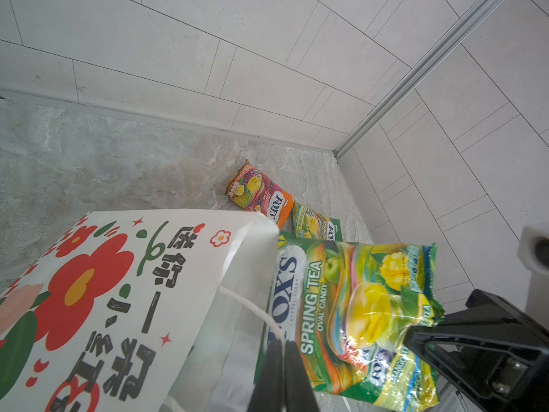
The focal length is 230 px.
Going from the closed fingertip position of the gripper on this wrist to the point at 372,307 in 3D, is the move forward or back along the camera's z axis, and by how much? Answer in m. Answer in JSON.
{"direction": "forward", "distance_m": 0.104}

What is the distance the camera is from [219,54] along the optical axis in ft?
1.65

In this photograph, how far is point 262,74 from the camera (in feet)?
1.87

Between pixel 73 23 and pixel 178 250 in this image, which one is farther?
pixel 73 23

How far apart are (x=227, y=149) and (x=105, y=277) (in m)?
0.47

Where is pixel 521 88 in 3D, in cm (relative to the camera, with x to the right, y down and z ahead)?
(58.8, -26.1, 54.9)

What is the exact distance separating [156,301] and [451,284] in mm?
793

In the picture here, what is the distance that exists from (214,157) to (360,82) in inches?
19.02

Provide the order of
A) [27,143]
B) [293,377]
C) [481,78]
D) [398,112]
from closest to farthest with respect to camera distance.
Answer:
[293,377], [27,143], [481,78], [398,112]

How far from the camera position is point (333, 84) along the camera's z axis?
670 millimetres

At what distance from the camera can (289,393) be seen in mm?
59

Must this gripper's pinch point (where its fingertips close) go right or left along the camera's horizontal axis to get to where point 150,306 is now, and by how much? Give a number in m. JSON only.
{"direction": "left", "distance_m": 0.090}

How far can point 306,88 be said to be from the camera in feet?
2.12

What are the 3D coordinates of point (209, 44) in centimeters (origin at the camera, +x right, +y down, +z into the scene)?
(-12.9, -30.2, 48.0)

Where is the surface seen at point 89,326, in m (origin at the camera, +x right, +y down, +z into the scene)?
(-0.131, 0.080, 0.160)

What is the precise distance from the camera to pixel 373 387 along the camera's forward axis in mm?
192

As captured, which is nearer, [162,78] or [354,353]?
[354,353]

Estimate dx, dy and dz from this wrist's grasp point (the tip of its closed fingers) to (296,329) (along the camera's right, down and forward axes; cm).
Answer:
(2.0, 5.3, 11.8)

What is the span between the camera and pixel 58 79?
0.45 m

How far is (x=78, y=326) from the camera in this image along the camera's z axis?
16.1 centimetres

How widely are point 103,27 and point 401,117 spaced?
2.621ft

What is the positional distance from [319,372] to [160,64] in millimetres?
562

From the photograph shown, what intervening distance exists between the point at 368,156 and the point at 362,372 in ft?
2.60

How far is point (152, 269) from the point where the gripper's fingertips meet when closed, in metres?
0.14

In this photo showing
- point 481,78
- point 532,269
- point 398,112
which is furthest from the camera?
point 398,112

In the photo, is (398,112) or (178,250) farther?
(398,112)

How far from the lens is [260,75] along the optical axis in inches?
22.51
